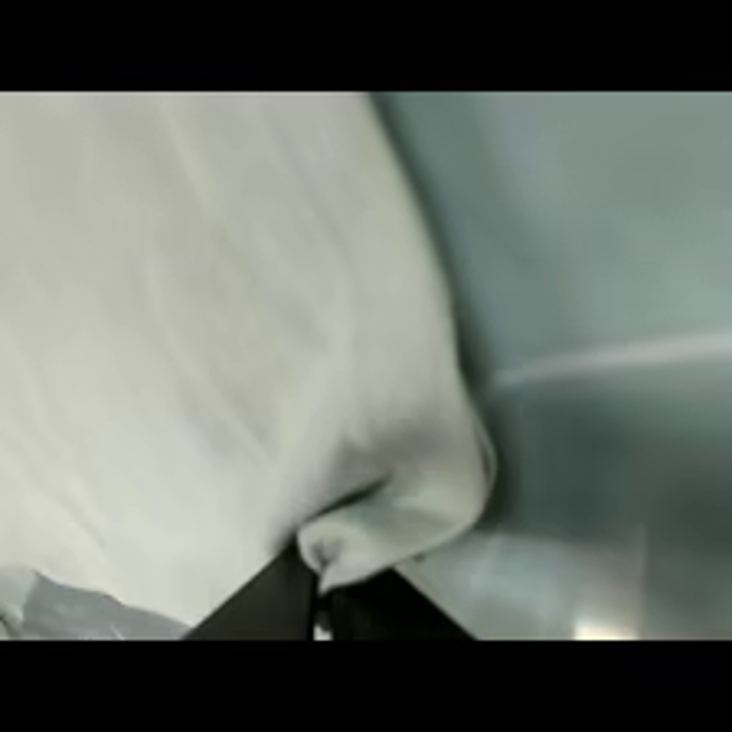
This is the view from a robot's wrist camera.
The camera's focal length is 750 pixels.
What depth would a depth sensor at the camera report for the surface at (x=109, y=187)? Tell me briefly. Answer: Somewhere near 159 mm.
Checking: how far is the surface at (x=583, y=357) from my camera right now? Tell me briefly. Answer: Looks like 123 mm.
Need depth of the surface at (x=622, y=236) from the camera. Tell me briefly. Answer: Somewhere near 106 mm.
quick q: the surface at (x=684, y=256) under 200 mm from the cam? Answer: yep
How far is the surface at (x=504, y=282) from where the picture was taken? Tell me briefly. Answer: I'd estimate 123 mm.
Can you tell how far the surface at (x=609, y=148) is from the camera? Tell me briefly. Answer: 99 mm from the camera.
